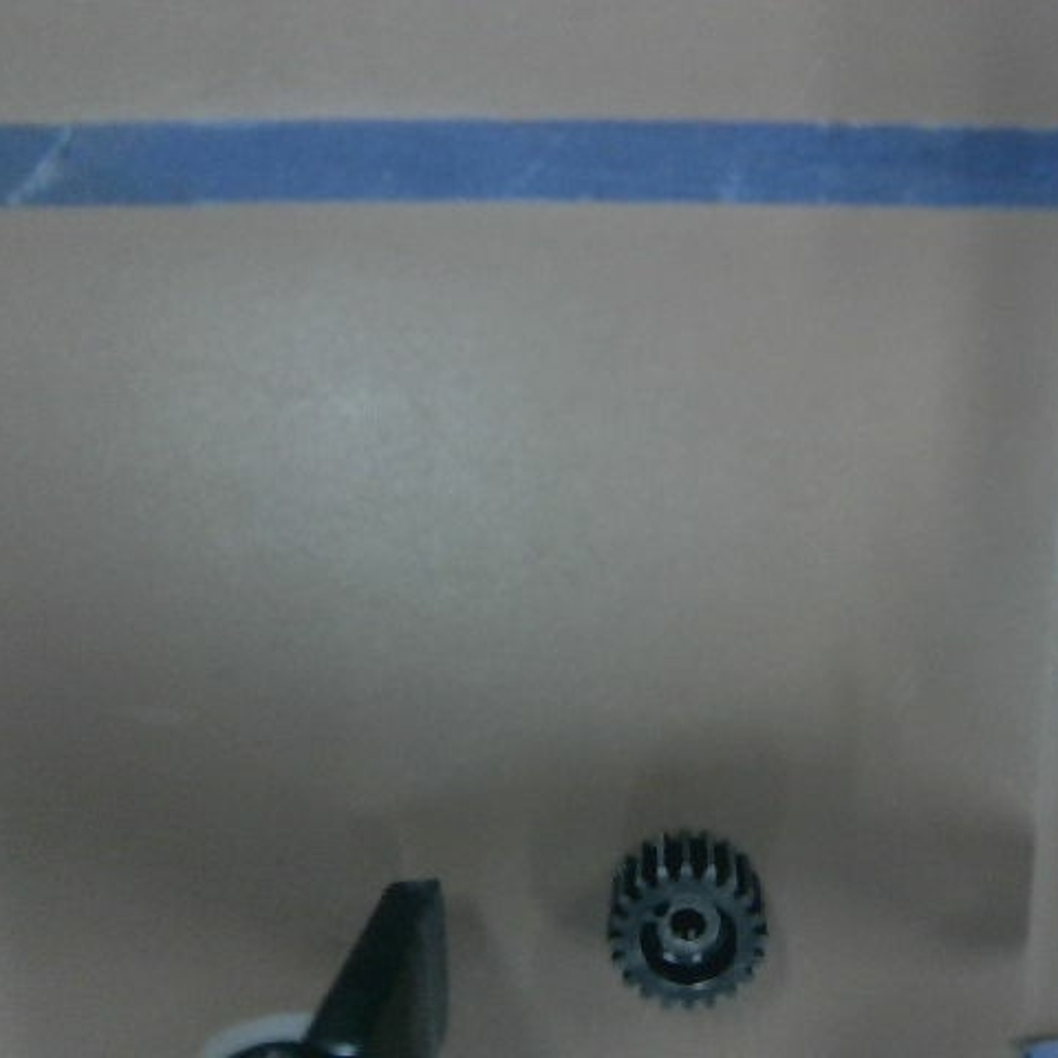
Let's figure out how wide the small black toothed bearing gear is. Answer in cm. approximately 2.2 centimetres
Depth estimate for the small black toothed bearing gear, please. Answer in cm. approximately 14.3 centimetres
